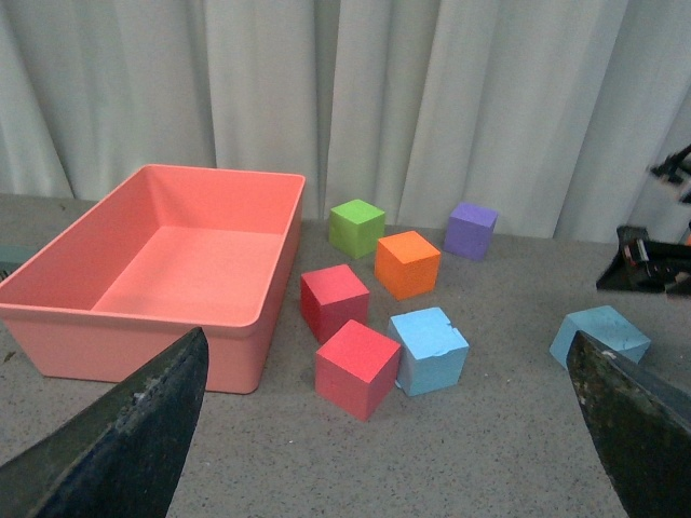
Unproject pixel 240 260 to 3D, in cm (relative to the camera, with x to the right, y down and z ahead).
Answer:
(-14.8, -0.7, 61.2)

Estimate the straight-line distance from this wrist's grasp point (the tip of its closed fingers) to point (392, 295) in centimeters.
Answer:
47.1

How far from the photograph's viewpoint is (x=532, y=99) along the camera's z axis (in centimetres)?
60.5

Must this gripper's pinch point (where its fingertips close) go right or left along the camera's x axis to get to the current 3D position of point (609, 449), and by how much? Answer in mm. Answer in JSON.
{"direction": "right", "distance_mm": 43}

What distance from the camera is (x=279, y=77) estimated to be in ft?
1.997

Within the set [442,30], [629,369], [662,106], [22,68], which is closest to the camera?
[629,369]

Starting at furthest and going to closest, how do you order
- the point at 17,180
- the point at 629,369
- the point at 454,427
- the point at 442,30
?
the point at 17,180 → the point at 442,30 → the point at 454,427 → the point at 629,369

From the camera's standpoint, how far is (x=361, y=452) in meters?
0.378

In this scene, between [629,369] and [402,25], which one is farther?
[402,25]

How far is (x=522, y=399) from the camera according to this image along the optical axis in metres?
0.438

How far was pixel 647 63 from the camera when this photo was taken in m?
0.576

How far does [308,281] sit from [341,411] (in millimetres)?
148

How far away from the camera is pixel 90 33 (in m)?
0.625

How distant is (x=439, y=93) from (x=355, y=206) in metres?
0.197

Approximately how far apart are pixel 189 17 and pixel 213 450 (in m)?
0.561

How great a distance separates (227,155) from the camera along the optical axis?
0.694 metres

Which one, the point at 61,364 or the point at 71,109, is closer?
the point at 61,364

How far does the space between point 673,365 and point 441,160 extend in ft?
1.296

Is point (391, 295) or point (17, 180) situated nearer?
point (391, 295)

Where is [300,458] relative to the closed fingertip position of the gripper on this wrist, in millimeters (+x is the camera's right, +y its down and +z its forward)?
(-48, 148, 269)

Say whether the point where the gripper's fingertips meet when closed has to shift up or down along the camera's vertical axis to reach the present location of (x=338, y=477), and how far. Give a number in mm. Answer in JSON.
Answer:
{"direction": "down", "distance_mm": 159}

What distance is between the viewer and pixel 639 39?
56.8 cm

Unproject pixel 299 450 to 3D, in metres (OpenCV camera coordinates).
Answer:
(-0.040, 0.163, 0.377)

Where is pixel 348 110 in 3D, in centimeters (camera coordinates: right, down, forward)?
(0.5, -22.0, 61.3)

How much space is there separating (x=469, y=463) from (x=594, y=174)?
519 millimetres

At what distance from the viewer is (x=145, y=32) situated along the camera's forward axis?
0.581 meters

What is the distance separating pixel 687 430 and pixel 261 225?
0.636 metres
